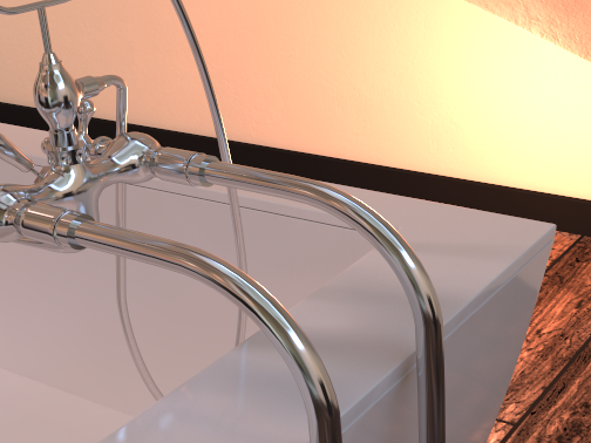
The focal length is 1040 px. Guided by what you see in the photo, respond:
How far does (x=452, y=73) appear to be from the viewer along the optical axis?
9.10ft

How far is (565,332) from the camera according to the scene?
225 centimetres

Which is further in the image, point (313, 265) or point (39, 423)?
point (39, 423)

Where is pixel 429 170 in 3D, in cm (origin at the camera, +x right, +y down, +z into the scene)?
(38, -15, 294)

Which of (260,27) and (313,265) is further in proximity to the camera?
(260,27)

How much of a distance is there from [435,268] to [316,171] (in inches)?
83.3

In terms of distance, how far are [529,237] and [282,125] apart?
83.8 inches

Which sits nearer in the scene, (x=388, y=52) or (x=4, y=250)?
(x=4, y=250)

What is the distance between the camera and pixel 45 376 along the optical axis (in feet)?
5.26

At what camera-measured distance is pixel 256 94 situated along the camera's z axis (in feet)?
10.5

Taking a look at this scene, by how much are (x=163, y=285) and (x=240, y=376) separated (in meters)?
0.55

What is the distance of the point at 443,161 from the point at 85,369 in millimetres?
1579

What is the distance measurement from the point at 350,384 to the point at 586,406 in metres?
1.26

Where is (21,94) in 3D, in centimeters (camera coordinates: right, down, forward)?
(-101, -47, 385)

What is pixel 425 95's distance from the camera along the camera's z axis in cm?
285

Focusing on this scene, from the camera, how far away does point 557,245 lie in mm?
2667

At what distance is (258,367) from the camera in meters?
0.89

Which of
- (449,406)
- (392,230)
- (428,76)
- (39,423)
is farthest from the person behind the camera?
(428,76)

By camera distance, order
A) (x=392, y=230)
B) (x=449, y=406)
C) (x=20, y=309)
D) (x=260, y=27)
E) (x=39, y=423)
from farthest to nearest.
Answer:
1. (x=260, y=27)
2. (x=20, y=309)
3. (x=39, y=423)
4. (x=449, y=406)
5. (x=392, y=230)

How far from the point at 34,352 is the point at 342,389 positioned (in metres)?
0.88

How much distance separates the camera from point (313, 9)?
9.69 ft

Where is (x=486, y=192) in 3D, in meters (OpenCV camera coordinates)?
(0.52, -0.08, 2.83)

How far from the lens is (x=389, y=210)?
120 centimetres
